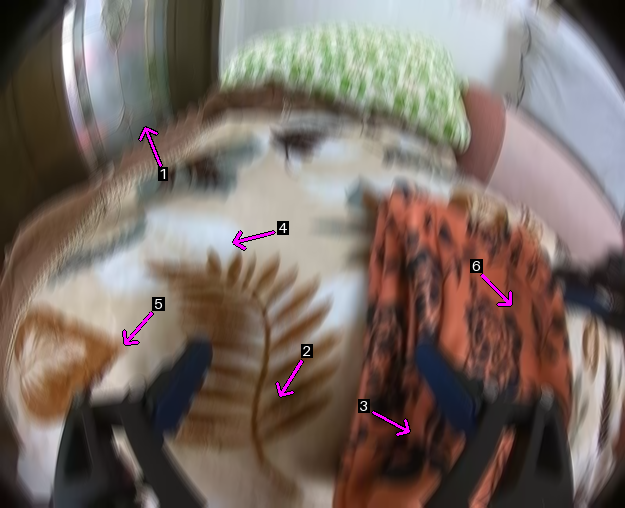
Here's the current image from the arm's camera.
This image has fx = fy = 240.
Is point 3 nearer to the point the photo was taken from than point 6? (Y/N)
Y
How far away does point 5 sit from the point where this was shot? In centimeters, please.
12.4 centimetres
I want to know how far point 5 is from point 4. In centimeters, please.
12.3 centimetres
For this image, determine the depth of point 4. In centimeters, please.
19.7 centimetres
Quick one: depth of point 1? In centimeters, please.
53.9 centimetres
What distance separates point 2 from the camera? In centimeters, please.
12.5 centimetres
